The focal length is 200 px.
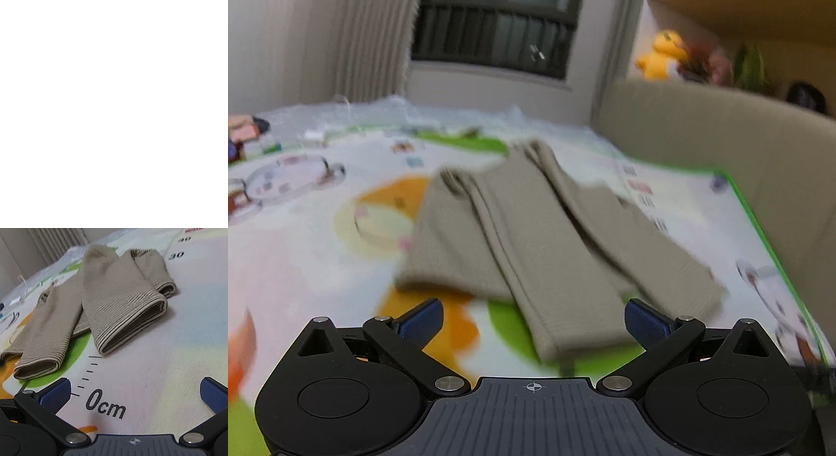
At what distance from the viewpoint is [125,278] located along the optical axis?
29.9cm

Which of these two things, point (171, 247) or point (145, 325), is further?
point (171, 247)

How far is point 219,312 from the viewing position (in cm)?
18.0

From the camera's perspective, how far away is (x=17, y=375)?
269 mm

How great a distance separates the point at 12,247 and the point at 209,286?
7.846 ft

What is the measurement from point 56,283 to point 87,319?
0.505m

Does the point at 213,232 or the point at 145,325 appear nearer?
the point at 145,325

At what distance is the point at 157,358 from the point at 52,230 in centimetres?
245.7

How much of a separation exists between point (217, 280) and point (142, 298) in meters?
0.107

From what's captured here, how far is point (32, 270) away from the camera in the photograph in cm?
218.6

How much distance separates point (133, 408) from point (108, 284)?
0.221m

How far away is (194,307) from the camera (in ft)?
0.667

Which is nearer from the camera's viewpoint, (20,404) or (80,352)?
(20,404)

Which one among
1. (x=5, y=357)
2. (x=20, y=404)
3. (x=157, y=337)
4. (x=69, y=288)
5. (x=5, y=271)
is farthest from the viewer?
(x=5, y=271)

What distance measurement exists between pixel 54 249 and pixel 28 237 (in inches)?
16.37

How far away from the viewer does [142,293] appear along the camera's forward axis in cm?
22.1

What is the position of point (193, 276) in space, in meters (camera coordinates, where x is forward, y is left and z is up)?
(0.256, -0.110, 0.092)

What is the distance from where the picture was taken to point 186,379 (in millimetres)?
149

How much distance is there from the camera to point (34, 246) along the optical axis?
2218 mm

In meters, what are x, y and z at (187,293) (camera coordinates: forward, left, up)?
(0.231, -0.091, 0.060)

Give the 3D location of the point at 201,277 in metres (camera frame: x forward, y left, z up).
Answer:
(0.243, -0.118, 0.088)

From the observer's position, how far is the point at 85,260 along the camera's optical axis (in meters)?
0.418

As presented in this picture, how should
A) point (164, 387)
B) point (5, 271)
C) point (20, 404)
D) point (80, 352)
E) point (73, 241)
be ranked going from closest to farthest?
point (20, 404) → point (164, 387) → point (80, 352) → point (5, 271) → point (73, 241)
